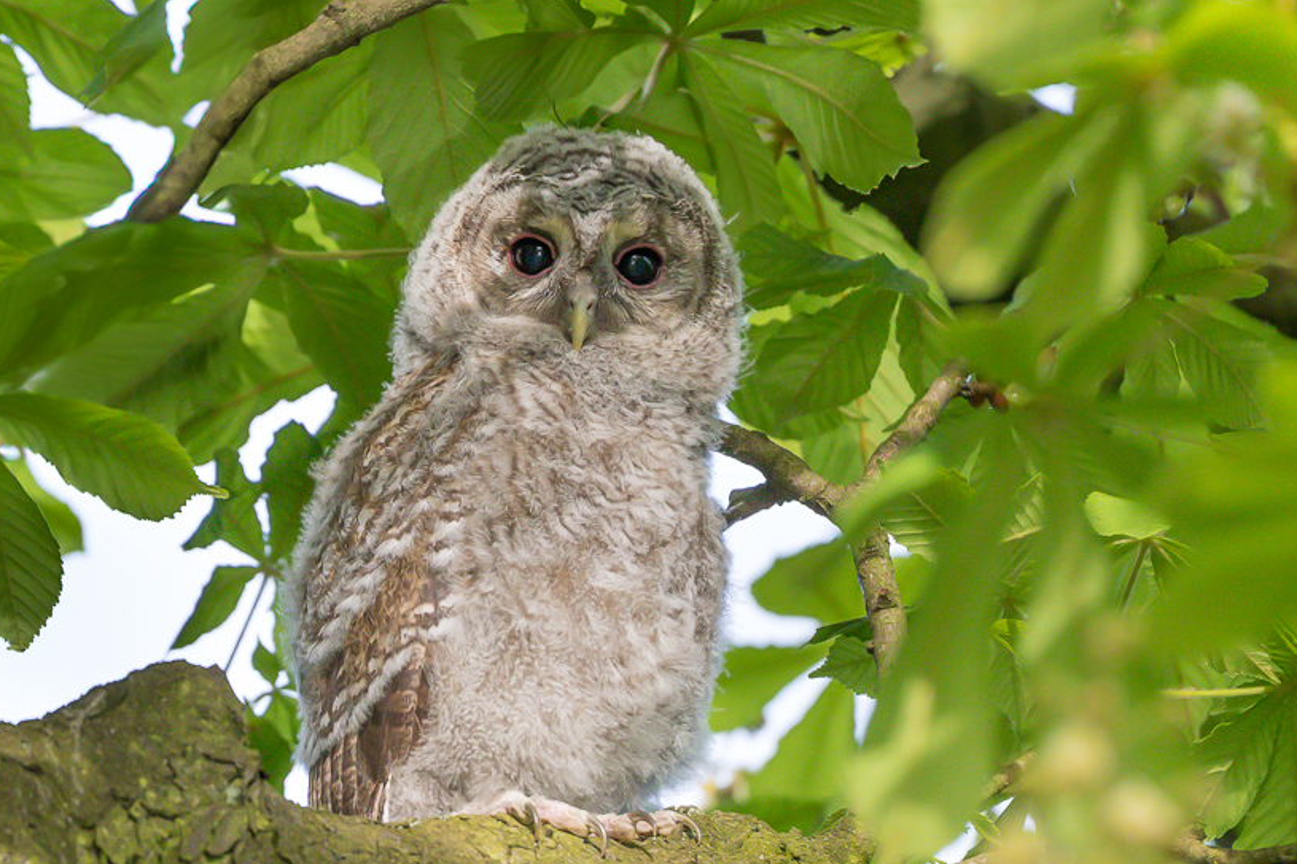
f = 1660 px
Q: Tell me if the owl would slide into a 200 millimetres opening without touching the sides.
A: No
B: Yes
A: B
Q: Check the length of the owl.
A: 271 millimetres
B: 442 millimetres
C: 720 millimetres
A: A
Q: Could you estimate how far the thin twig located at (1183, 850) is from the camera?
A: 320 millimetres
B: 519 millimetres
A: B
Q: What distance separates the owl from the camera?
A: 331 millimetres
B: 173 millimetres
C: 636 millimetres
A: C
